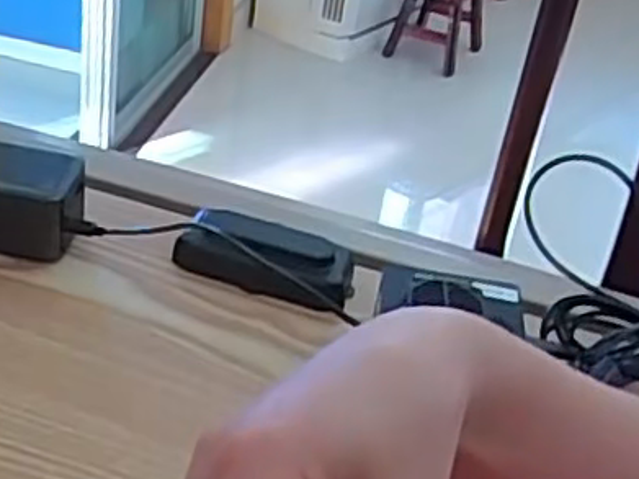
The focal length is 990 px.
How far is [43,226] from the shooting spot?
579mm

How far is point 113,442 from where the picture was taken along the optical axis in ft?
1.598

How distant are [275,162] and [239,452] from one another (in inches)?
80.44

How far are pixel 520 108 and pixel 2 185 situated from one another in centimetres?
69.9

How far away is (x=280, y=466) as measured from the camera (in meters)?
0.263

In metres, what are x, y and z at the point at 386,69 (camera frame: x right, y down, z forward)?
(0.180, -0.461, 2.691)

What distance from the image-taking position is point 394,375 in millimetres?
309

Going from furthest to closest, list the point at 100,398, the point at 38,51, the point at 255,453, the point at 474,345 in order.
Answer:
the point at 38,51 > the point at 100,398 > the point at 474,345 > the point at 255,453

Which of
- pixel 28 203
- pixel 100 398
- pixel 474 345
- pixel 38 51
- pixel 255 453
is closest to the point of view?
pixel 255 453

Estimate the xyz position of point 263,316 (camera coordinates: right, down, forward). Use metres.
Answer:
(-0.033, 0.044, 0.582)

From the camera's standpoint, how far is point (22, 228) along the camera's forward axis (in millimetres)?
579

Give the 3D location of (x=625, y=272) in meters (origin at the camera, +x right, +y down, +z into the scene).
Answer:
(0.348, 0.036, 1.180)

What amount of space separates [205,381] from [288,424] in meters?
0.260

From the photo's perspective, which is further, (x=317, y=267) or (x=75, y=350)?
(x=317, y=267)

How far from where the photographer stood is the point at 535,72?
1123 mm

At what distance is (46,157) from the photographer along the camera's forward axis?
59.5cm

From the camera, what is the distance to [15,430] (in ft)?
1.582

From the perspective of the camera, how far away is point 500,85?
267.7cm

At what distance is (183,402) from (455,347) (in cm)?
22.1

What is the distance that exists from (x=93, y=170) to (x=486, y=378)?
1.392ft

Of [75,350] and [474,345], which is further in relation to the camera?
[75,350]

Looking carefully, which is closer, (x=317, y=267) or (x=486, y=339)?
(x=486, y=339)

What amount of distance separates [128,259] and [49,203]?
6.1cm
